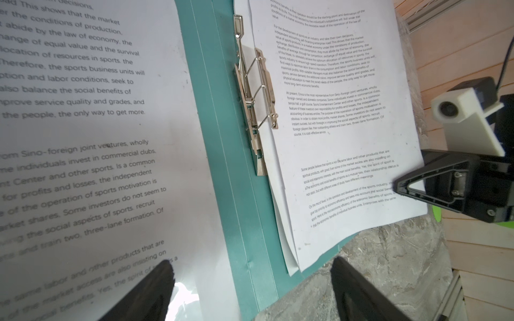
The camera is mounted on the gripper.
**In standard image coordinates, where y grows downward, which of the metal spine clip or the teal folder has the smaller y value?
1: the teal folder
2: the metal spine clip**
2

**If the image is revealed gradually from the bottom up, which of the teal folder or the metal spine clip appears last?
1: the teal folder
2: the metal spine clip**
2

